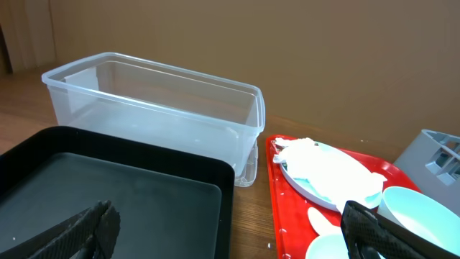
If the camera were level and pointing due south, would the white napkin seen at (341,179) be toward the west or east?
=> west
In a list sorted by increasing x-coordinate, would an object exactly at the image centre come before or after the white napkin seen at (341,179)?
=> before
If arms enter from the left and right edges of the photo and the nearer arm always does the grasp, should the right arm take the black tray seen at (74,167)?
=> no
